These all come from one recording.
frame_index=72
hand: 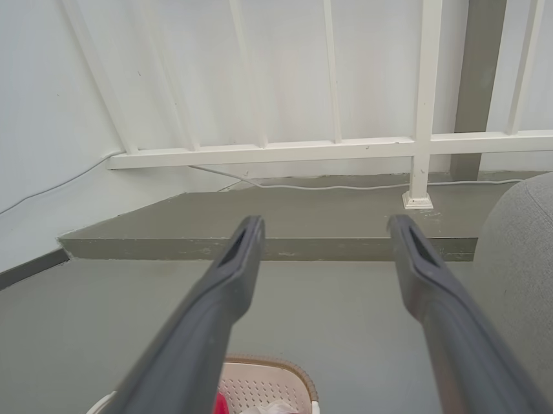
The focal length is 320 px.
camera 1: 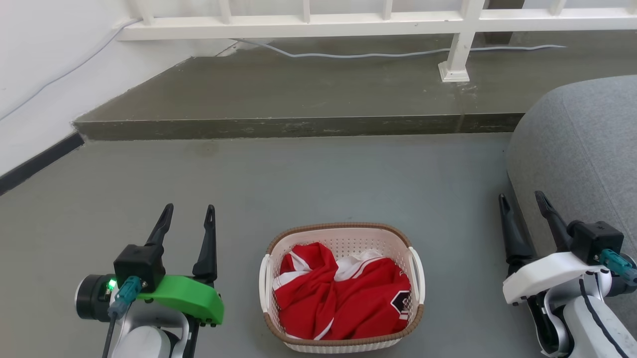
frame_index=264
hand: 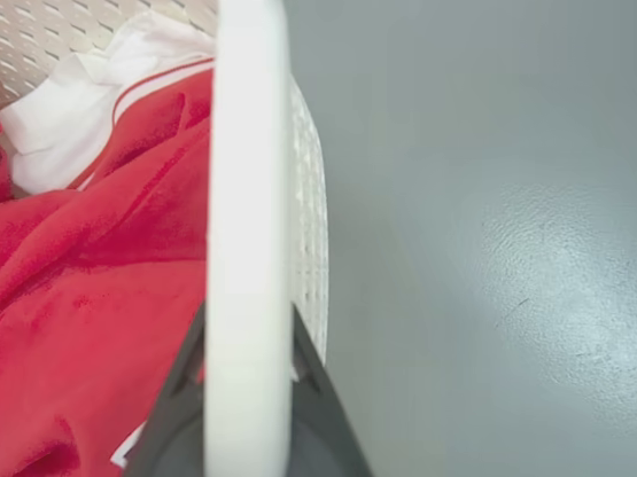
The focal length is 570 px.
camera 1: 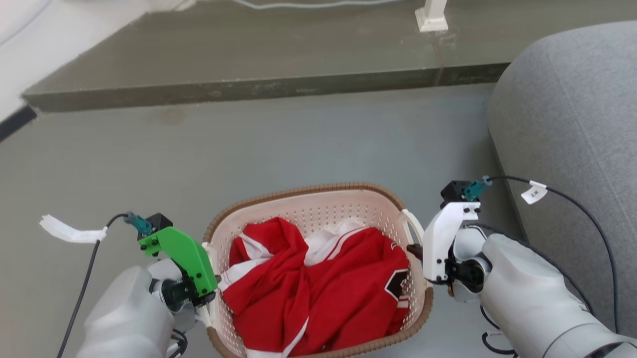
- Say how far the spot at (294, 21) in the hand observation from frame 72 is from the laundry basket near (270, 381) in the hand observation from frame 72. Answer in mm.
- 845 millimeters or so.
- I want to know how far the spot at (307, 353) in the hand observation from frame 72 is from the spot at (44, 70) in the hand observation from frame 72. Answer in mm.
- They're about 855 millimeters apart.
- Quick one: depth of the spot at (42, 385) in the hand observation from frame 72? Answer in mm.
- 634 millimeters.
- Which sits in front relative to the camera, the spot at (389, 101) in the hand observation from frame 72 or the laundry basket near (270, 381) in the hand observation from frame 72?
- Looks like the laundry basket near (270, 381) in the hand observation from frame 72.
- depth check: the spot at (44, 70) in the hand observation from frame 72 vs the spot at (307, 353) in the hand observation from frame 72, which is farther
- The more distant is the spot at (44, 70) in the hand observation from frame 72.
